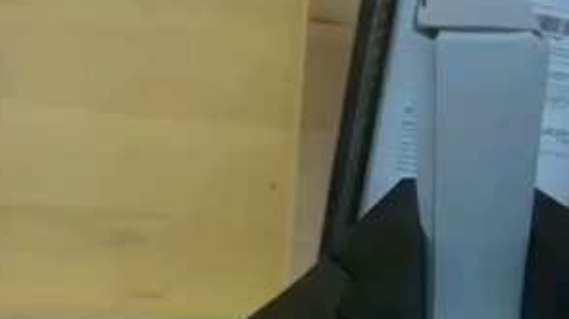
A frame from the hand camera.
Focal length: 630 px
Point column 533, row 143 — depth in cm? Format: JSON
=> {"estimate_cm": 7.6}
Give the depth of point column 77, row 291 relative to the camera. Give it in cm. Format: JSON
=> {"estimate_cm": 29.9}
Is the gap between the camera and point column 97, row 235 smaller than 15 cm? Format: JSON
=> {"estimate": false}
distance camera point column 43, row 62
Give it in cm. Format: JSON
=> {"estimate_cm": 26.7}
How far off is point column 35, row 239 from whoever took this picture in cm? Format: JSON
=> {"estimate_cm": 29.3}
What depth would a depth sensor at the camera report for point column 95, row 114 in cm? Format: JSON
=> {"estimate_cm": 27.2}
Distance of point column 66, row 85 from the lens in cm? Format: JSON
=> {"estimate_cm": 27.0}
